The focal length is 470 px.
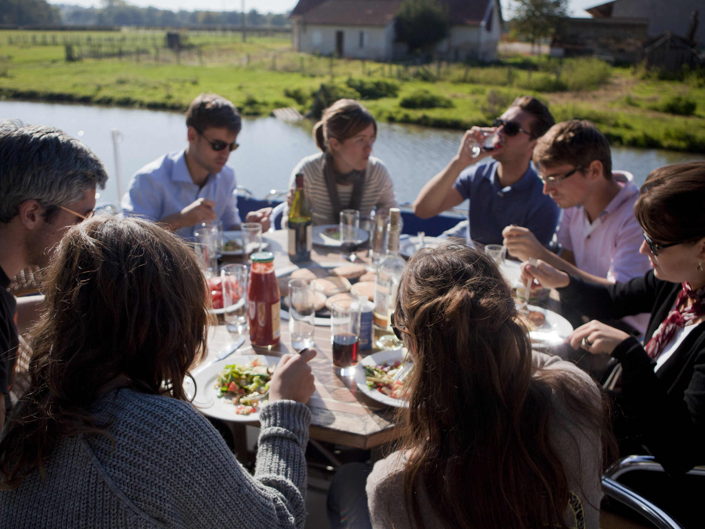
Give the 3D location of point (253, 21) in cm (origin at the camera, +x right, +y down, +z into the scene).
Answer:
(-1434, -3501, 6700)

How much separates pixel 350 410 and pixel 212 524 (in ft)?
2.05

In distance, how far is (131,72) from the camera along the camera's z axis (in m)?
30.7

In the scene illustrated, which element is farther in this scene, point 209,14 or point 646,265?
point 209,14

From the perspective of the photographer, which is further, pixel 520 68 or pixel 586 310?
pixel 520 68

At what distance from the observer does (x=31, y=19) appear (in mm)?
10179

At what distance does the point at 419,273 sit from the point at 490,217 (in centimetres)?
257

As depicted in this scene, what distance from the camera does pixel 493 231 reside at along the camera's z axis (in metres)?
3.39

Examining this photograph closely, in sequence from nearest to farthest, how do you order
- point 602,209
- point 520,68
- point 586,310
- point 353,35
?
point 586,310 < point 602,209 < point 520,68 < point 353,35

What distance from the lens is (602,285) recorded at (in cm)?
228

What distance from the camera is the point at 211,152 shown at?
3.18 m

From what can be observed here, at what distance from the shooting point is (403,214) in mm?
4464

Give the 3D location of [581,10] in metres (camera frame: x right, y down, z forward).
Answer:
(1.99, -2.21, 4.07)

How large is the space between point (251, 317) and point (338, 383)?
46 cm

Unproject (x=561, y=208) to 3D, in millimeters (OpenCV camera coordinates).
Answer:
(1286, -347, 2881)

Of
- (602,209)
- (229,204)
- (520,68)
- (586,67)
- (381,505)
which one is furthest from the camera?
(520,68)

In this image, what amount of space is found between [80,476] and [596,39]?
14.2m

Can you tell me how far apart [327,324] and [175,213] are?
1.39 meters

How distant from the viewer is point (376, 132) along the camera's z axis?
3.55 m

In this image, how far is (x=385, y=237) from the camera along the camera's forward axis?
2763mm

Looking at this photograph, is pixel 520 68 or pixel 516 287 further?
pixel 520 68

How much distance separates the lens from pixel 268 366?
1.72 meters

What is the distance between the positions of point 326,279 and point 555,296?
1.18m
